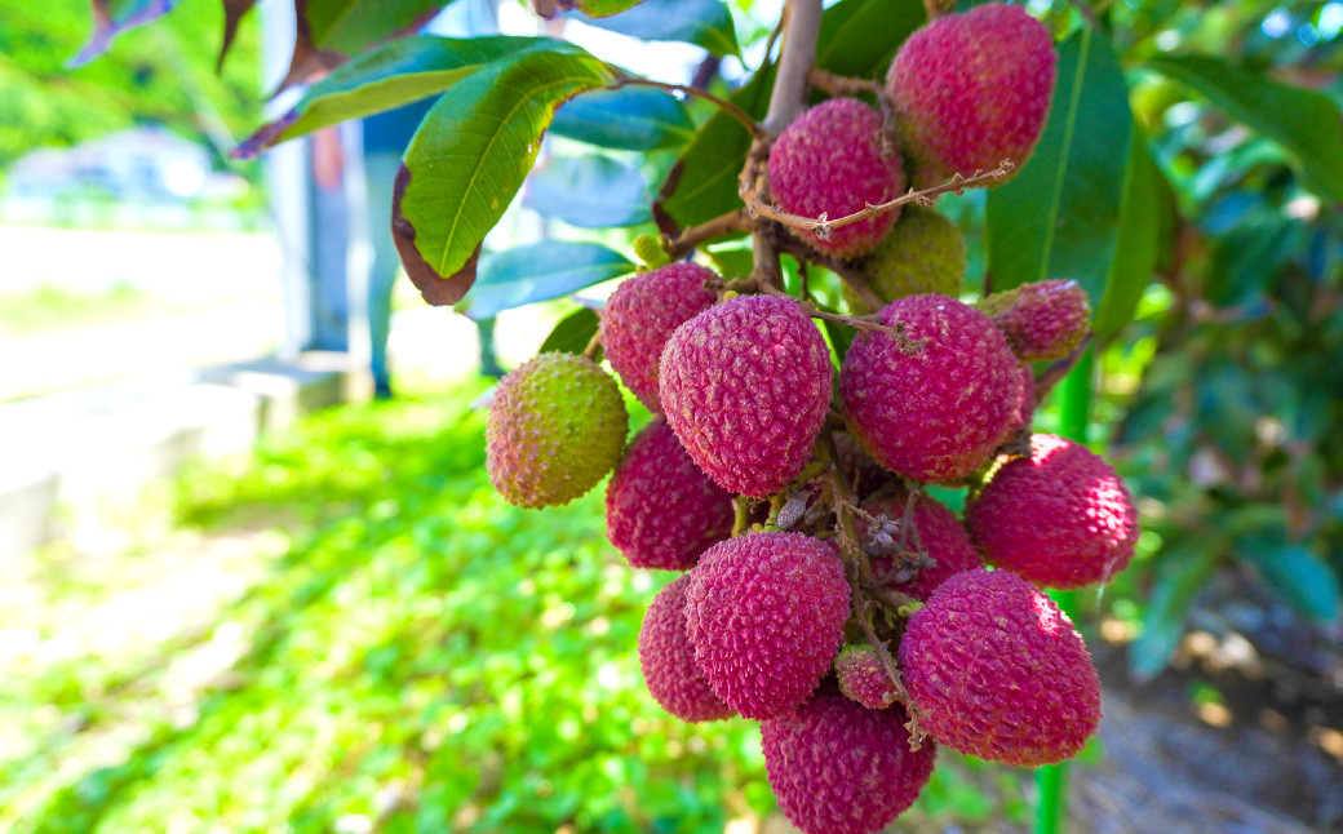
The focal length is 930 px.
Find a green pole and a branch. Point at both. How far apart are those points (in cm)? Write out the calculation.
Green pole: pixel (1064, 598), depth ≈ 27.0 cm
Branch: pixel (871, 208), depth ≈ 14.9 cm
Offset across the image ≈ 12.0 cm
Depth offset = 27.0 - 14.9 = 12.1 cm
Straight-line distance = √(offset across the image² + depth offset²) = √(12.0² + 12.1²) = 17.0 cm
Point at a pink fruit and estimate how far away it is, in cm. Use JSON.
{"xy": [1055, 515], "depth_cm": 17.8}
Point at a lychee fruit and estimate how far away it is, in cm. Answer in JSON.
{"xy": [747, 390], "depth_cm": 14.9}
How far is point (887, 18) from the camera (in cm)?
21.6
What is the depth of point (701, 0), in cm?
25.0
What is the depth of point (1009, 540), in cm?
18.4
